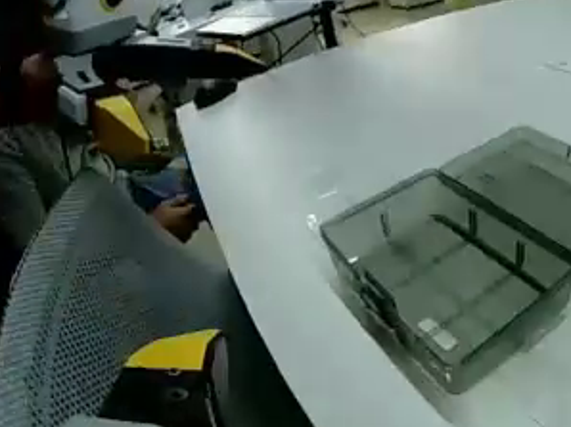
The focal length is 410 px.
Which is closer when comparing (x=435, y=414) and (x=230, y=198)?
(x=435, y=414)

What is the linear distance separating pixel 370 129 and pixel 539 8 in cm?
79.3

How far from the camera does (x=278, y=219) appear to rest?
0.423 metres

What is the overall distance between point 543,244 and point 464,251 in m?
0.076

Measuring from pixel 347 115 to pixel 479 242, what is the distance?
1.075 feet

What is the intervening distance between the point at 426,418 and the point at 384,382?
39 millimetres

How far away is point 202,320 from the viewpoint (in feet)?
1.021

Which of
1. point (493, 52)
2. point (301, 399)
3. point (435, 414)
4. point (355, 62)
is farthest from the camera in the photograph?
point (355, 62)

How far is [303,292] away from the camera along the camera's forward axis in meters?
0.333

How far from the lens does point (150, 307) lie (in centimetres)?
26.9

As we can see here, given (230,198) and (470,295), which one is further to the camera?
(230,198)

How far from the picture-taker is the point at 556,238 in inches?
9.83

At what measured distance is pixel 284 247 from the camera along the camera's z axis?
384mm

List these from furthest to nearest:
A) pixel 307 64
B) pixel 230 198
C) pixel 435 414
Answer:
pixel 307 64 → pixel 230 198 → pixel 435 414

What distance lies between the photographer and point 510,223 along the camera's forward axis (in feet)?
0.865

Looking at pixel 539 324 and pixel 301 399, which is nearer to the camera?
pixel 539 324

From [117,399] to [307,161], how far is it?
0.431 meters

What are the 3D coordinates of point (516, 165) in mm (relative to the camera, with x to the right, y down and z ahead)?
(211, -42, 328)

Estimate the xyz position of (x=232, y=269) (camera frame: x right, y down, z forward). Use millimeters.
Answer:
(-52, 52, 383)

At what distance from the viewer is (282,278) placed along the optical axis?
13.91 inches

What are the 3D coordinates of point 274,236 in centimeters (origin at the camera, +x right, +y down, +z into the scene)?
(-1.1, 2.3, 40.2)

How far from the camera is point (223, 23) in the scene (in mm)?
985

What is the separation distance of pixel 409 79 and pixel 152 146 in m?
0.531
